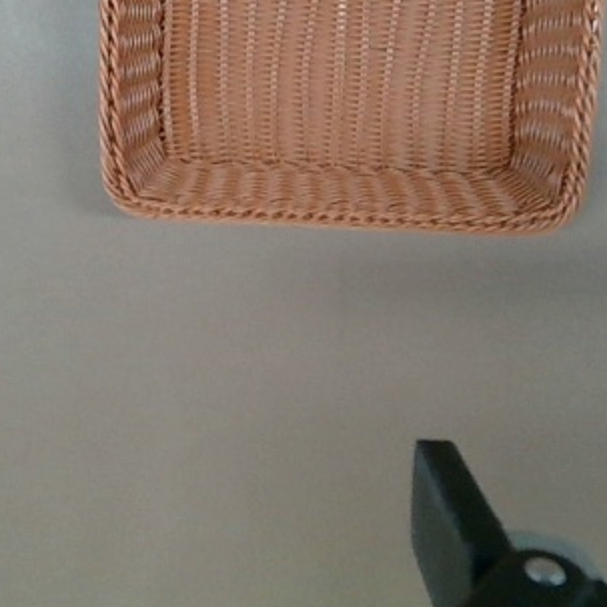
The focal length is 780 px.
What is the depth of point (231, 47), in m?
0.596
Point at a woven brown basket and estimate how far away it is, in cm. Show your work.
Location: (351, 49)
Endpoints: (104, 37), (598, 57)
Apparent size = √((598 − 104)² + (57 − 37)²) = 494 px
Actual size ≈ 34.0 cm
Depth = focal length × actual size / apparent size = 780 × 34.0 / 494 = 53.7 cm
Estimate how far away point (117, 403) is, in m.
0.647
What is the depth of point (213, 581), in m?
0.670
